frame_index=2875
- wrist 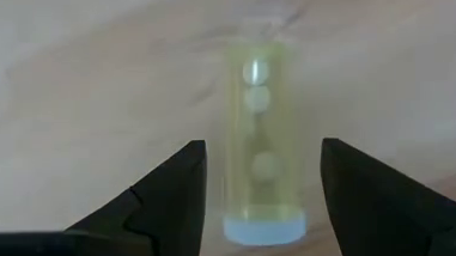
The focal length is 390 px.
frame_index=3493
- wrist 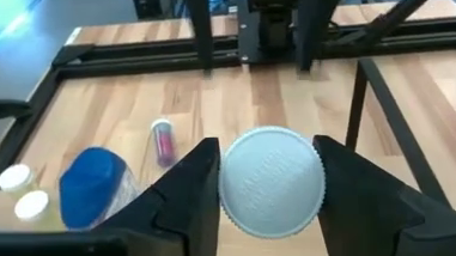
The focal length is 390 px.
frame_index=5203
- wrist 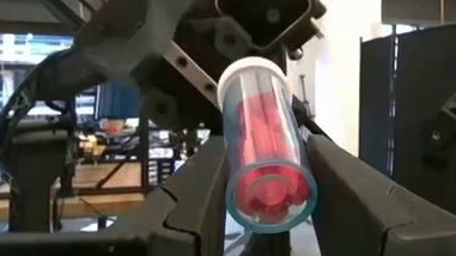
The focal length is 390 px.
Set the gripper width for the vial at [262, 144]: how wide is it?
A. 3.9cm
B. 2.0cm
B

